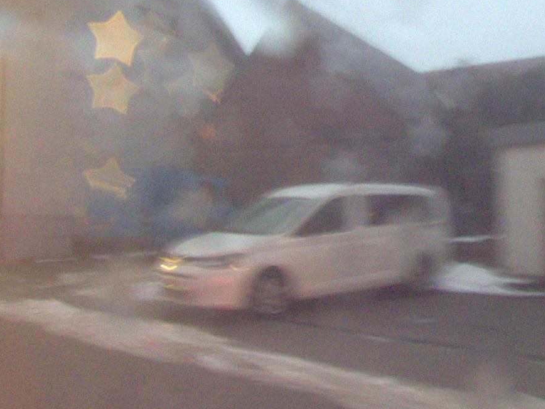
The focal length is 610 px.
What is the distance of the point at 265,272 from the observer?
7.97 meters

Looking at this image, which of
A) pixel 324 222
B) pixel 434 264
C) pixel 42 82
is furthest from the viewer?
pixel 42 82

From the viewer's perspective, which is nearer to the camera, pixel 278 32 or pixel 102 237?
pixel 278 32

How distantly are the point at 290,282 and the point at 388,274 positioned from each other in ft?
6.08

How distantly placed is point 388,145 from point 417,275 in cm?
1137

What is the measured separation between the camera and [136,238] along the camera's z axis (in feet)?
52.4

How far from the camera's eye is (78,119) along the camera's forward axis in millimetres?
19958

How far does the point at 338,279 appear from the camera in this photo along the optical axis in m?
8.69

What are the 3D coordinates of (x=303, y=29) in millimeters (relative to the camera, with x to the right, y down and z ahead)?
(91, -477, 1720)

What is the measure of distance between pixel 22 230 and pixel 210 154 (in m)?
6.82

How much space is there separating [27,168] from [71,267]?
4004 mm

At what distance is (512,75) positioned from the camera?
48.5 feet

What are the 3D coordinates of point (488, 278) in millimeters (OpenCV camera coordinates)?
(3799, 1269, 10332)

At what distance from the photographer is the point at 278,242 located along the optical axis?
8.14 meters

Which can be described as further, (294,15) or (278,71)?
(278,71)

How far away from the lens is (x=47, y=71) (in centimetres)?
1920

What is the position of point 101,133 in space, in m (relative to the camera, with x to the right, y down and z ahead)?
(-5.19, -2.15, 20.52)

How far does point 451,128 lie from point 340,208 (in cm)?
648

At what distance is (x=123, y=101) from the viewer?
21.2m

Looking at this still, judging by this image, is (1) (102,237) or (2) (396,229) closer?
(2) (396,229)

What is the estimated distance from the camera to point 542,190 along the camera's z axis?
9911mm

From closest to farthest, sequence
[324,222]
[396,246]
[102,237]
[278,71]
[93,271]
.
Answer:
[324,222] < [396,246] < [93,271] < [102,237] < [278,71]

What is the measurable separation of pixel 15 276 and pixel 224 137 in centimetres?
952
